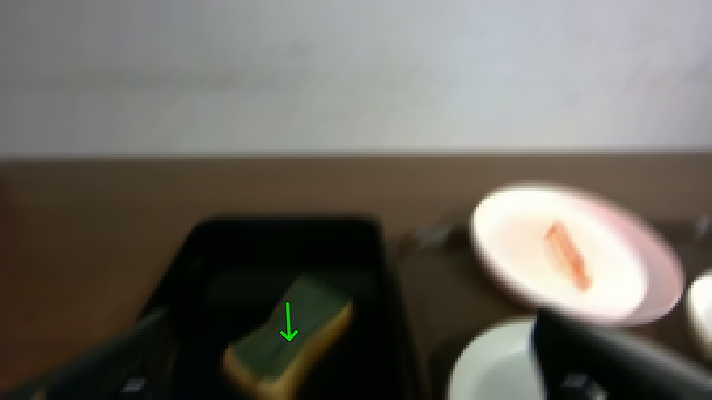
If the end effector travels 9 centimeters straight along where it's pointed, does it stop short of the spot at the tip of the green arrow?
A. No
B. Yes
B. Yes
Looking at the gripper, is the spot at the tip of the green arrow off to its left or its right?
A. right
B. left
B. left
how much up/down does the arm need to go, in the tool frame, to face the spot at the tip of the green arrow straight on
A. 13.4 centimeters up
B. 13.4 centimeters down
B. 13.4 centimeters down
